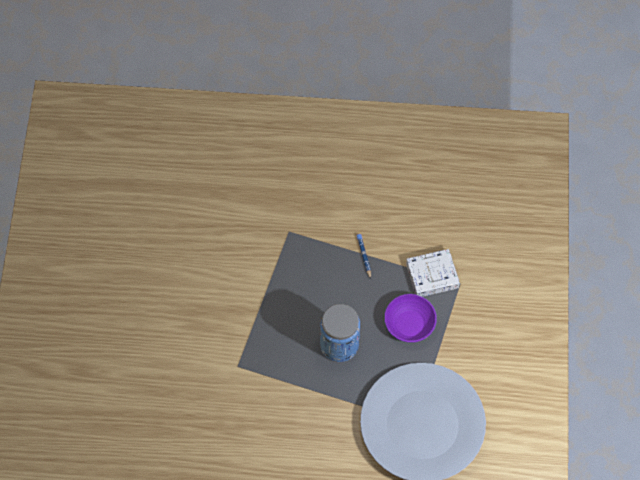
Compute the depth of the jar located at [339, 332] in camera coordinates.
Somewhere near 10.3 feet.
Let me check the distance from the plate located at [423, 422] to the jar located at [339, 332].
0.8 feet
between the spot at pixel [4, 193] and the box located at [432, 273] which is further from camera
My answer is the spot at pixel [4, 193].
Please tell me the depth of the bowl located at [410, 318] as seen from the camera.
The bowl located at [410, 318] sits about 10.8 feet away.
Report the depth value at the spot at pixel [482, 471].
10.3 feet or so.
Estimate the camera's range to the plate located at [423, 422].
Around 10.4 feet.
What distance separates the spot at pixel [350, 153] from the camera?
It's 11.3 feet away.
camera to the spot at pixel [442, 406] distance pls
I'd say 10.5 feet.
